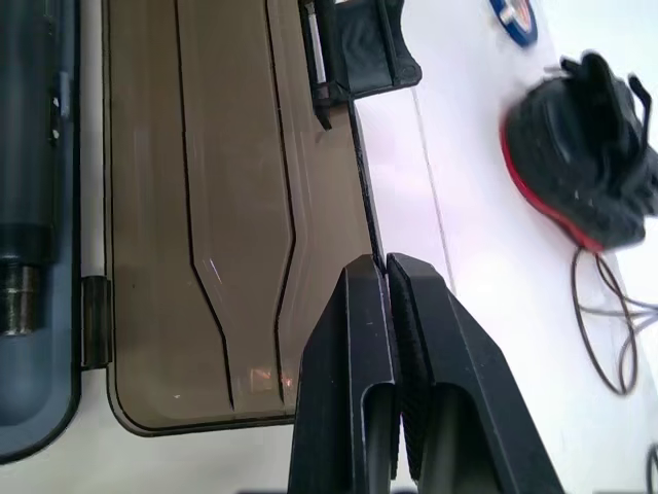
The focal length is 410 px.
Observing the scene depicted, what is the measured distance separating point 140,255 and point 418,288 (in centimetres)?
10.3

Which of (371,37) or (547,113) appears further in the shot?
(547,113)

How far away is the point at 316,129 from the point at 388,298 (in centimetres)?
7.4

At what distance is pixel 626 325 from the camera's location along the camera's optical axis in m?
0.433

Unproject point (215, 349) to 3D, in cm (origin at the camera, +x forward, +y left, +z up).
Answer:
(13.0, 3.6, -3.3)

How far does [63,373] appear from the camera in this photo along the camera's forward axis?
0.122 m

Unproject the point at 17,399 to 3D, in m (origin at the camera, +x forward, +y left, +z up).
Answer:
(0.118, 0.091, -0.046)

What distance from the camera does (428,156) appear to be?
303 mm

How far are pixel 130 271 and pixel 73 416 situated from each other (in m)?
0.047

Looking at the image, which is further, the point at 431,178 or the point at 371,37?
the point at 431,178

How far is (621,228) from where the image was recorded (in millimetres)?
363

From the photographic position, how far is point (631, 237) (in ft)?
1.214

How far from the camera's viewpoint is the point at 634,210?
36.1 cm

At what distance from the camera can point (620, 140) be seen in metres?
0.327

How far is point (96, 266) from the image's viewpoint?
135mm

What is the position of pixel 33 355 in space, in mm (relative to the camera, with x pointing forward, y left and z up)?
(119, 88, -33)

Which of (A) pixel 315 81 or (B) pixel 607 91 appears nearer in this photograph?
(A) pixel 315 81

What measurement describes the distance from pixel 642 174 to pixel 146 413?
39.8 cm

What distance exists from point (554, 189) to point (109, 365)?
0.358 metres

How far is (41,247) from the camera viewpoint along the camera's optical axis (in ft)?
0.400
